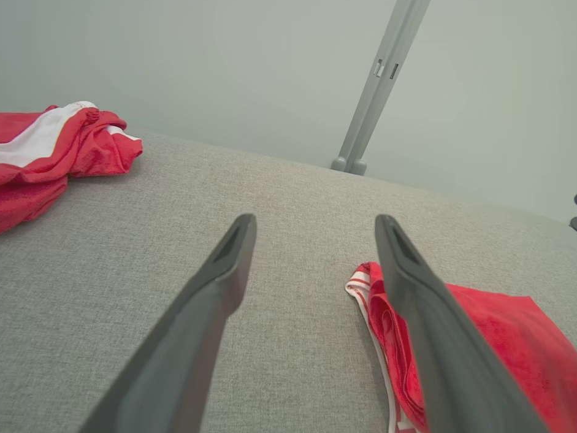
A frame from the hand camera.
Estimate the distance that separates the spot at pixel (449, 359) and the spot at pixel (320, 231). (in centimeters) A rough figure will do.

27 centimeters

what is distance of the spot at pixel (315, 263) to the camera
(in centimeters) A rough figure will do.

29 centimeters

Estimate the distance between the camera and the spot at pixel (320, 231). (in centimeters) A rough figure will do.

33 centimeters

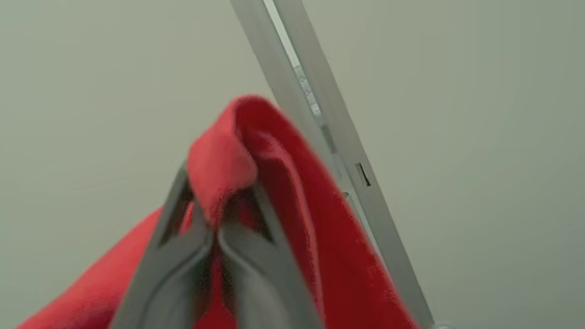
Estimate the distance that separates the spot at pixel (542, 184) and the spot at pixel (548, 113). (in centimeters) A rough figure will do.

7 centimeters

what is distance of the spot at pixel (548, 113) to the camera
(in centimeters) A rough figure will do.

52 centimeters

Estimate the distance between the camera and the spot at pixel (413, 257). (in centimeters) A rough figure will do.

59 centimeters

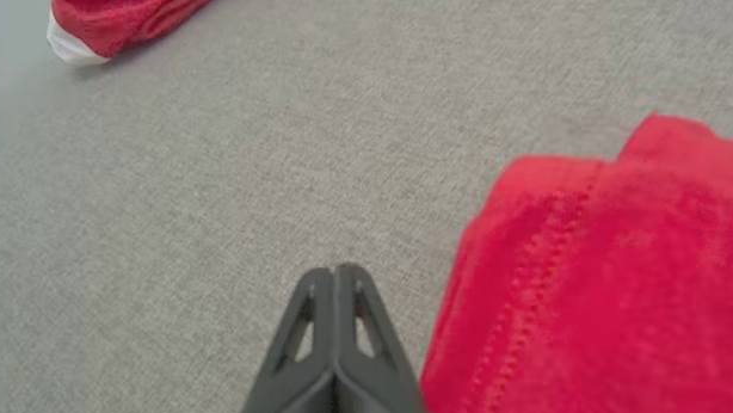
Estimate the distance that separates the spot at pixel (665, 124) and the spot at pixel (69, 136). (in centimeters) A rough figure will do.

28 centimeters

what is distance of the spot at pixel (665, 124) to the camera
(in centimeters) A rough figure will do.

17 centimeters

Estimate the distance between the camera and the spot at pixel (69, 136). (in centimeters) A rough figure will do.

31 centimeters

